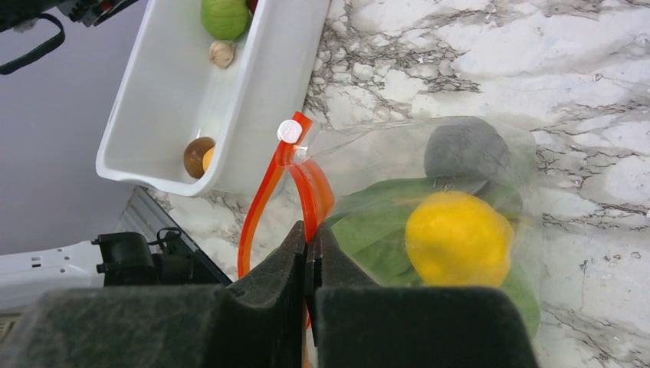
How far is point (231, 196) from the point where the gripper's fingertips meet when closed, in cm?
43.4

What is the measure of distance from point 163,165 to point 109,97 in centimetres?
18.6

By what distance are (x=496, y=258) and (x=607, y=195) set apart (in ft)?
0.453

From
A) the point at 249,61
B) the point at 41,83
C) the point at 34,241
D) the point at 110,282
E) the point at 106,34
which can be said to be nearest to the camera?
the point at 249,61

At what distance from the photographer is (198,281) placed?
1.751ft

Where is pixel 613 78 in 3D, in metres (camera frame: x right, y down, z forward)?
(0.266, -0.100, 0.305)

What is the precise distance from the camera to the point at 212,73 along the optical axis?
65.8 cm

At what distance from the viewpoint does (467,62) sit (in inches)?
15.21

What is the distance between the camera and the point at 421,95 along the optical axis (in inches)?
16.10

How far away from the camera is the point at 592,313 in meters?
0.274

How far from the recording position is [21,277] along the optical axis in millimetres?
384

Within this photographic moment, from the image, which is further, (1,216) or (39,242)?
(39,242)

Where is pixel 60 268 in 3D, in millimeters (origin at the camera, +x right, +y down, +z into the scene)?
(-334, 103, 409)

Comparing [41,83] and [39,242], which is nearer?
[41,83]

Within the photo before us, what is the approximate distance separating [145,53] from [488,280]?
0.615m

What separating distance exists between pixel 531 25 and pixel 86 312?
448 millimetres

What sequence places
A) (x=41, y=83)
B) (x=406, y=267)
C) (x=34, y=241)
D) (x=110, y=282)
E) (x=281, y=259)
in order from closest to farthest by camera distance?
(x=281, y=259) → (x=406, y=267) → (x=110, y=282) → (x=41, y=83) → (x=34, y=241)

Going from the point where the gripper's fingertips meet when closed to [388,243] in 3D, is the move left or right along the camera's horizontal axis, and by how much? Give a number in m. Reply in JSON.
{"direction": "right", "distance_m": 0.055}

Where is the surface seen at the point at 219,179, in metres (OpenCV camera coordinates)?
(-0.121, -0.008, 0.371)

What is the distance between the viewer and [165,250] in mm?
594

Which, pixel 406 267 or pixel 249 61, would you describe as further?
pixel 249 61

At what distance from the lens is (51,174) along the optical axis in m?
0.614

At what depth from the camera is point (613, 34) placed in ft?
1.030

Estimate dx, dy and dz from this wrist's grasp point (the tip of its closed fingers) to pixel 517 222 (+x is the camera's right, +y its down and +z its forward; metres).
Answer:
(0.181, 0.015, 0.153)

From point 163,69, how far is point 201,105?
90 mm

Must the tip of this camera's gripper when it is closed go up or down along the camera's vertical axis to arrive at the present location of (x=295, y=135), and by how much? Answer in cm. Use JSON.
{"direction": "up", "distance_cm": 5.2}

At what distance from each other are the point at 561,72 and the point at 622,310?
22.4 centimetres
